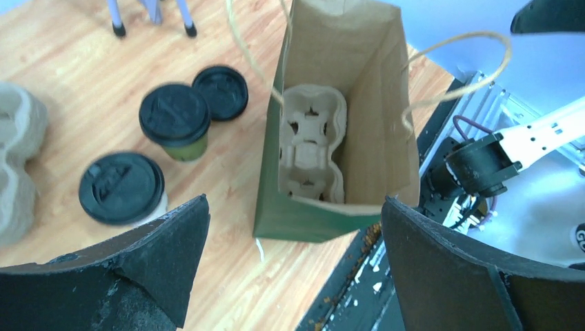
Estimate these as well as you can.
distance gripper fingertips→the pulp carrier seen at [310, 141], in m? roughly 0.311 meters
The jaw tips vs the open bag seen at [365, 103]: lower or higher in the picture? The jaw tips are lower in the picture.
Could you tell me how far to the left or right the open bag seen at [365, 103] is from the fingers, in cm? About 8.3 centimeters right.
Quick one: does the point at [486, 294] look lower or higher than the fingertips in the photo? The point at [486, 294] is lower in the photo.
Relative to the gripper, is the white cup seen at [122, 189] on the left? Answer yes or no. yes
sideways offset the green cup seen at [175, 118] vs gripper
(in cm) About 15.4 centimeters left, I think.
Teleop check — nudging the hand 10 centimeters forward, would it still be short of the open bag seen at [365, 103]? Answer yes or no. yes
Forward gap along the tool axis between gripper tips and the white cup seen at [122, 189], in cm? Roughly 11.1 centimeters ahead of the tips.
